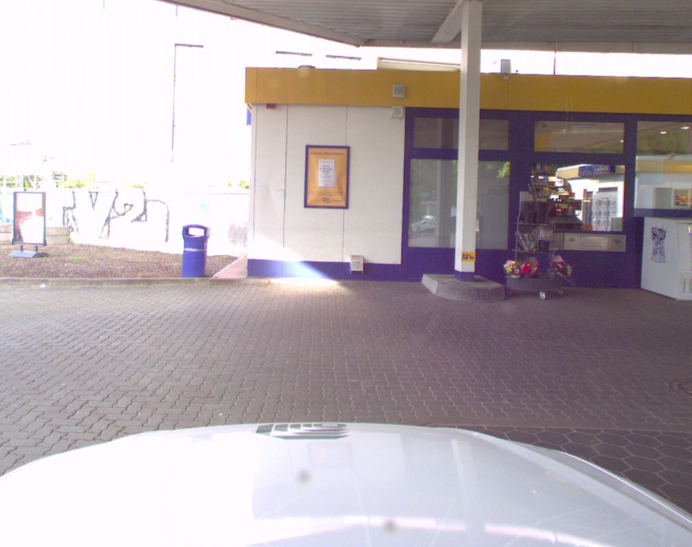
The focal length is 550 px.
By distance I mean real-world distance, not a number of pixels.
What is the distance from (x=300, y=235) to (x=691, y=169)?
1071cm

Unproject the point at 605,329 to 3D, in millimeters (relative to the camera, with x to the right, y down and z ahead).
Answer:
(2999, 613, 6914)

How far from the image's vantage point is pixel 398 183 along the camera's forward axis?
30.6ft

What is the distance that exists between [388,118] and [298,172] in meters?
1.78

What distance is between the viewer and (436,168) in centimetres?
942

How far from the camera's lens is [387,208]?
9.39 metres

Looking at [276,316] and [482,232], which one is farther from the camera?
[482,232]

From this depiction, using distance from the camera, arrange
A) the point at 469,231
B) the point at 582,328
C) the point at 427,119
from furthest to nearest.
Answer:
the point at 427,119
the point at 469,231
the point at 582,328

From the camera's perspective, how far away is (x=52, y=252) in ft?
45.7

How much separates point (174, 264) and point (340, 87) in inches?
208

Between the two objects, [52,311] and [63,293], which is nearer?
[52,311]

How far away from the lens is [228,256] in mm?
14108

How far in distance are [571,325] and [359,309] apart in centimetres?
257

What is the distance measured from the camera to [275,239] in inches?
368

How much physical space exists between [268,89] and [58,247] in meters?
10.1

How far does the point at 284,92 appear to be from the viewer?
896 cm

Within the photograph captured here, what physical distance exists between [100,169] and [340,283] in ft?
109

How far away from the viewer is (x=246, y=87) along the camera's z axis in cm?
888

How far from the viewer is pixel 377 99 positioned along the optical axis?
29.7ft

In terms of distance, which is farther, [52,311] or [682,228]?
[682,228]

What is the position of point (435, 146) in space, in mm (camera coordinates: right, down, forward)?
(1484, -2141, 9394)

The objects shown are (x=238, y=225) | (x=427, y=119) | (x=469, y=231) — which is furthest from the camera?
(x=238, y=225)

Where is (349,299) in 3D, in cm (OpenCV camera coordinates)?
(0, 35, 807)
